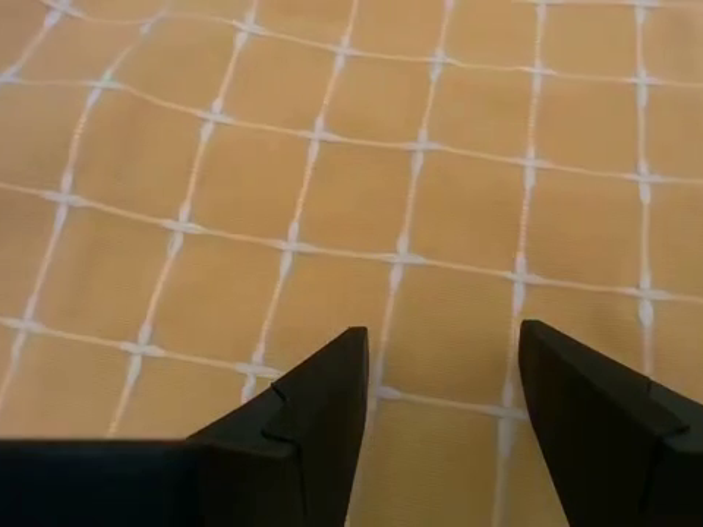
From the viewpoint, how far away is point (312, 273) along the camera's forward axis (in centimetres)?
14.2

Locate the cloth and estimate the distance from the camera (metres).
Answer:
(440, 359), 0.127 metres

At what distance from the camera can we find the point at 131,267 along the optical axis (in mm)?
149

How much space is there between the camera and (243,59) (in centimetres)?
17.5

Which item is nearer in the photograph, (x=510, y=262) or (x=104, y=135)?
(x=510, y=262)

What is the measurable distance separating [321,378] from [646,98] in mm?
147

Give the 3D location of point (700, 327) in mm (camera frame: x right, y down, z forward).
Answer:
(95, 17, 119)

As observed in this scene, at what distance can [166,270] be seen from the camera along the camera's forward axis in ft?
0.484

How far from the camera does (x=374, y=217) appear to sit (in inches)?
5.73

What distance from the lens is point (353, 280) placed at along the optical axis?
13.9 cm

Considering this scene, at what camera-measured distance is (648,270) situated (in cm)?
12.7

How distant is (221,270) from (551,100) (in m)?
0.121

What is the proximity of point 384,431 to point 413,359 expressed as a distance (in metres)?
0.020

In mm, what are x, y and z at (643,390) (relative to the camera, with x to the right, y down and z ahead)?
(44, 19, 67)

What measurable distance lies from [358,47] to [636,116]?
99mm

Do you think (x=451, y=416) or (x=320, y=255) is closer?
(x=451, y=416)

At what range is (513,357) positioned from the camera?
0.124 m

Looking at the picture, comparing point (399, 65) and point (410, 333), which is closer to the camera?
point (410, 333)
